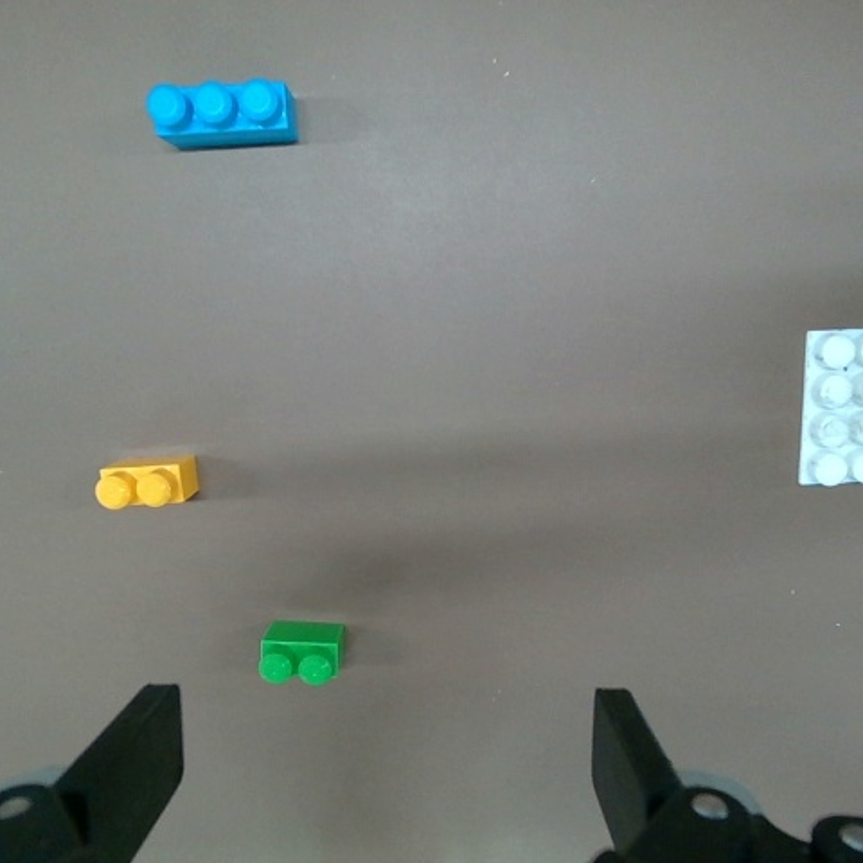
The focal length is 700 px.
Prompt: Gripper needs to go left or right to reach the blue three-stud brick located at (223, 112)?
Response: I'm going with left.

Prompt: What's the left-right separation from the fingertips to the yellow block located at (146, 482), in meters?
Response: My estimate is 0.209 m to the left.

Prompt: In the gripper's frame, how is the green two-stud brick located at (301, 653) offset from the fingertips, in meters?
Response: In the end effector's own frame, reaching the green two-stud brick located at (301, 653) takes a move of 0.099 m to the left, 0.145 m down and 0.386 m forward.

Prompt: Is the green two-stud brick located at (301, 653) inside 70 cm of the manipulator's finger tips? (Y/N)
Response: Y

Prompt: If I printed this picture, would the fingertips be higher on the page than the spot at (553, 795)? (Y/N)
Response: Y.

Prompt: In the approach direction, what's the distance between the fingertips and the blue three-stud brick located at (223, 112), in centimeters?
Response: 33.7 cm or so.

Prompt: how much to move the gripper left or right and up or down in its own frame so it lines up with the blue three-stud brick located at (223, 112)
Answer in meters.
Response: Move 0.136 m to the left and 0.259 m up.

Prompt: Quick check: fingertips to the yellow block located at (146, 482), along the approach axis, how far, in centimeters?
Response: Around 36.3 cm forward.

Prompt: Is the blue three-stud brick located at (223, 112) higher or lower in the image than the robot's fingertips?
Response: The blue three-stud brick located at (223, 112) is higher in the image.

